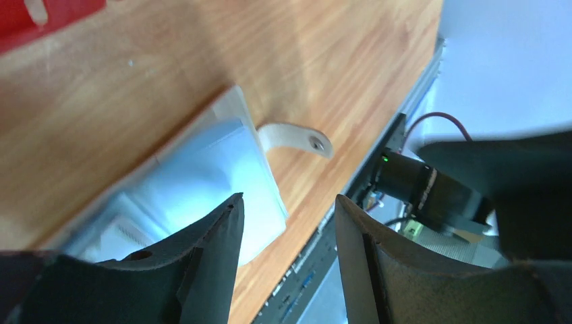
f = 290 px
I need to know which of the spot at (137, 229) and the spot at (392, 110) is farther from the camera.
The spot at (392, 110)
From the camera, how far is the spot at (98, 198)?
About 11.9 cm
Please verify whether the lens is less than 7 cm from the spot at (127, 207). Reply YES or NO.
NO
Checking: how far is the spot at (340, 115) from my camera right now?
About 28.8 cm
Who's closer to the camera, the spot at (512, 77) or the spot at (384, 86)?
The spot at (384, 86)
How far apart are the spot at (384, 86) and the spot at (127, 207) in real space, point to point?
About 32.7 cm
